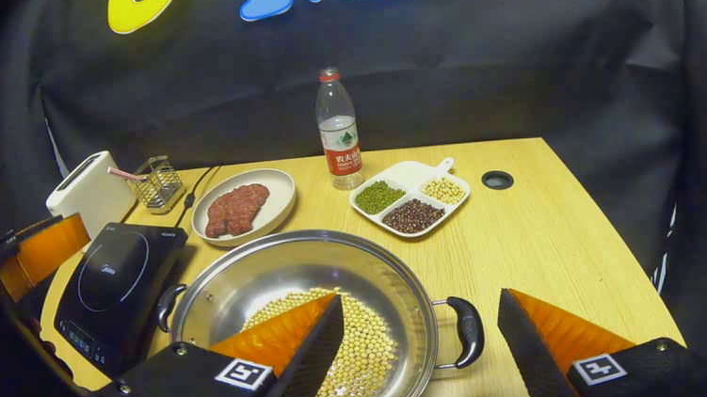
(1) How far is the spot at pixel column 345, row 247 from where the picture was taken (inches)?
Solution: 13.0 in.
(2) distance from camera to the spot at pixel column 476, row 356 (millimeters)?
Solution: 197 mm.
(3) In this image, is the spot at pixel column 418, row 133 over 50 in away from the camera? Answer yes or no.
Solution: No.
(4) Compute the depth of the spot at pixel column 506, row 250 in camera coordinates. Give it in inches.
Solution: 13.4 in.
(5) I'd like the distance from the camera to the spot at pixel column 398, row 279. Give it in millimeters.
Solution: 277 mm.
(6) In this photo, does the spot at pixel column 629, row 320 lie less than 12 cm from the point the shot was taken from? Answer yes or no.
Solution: No.
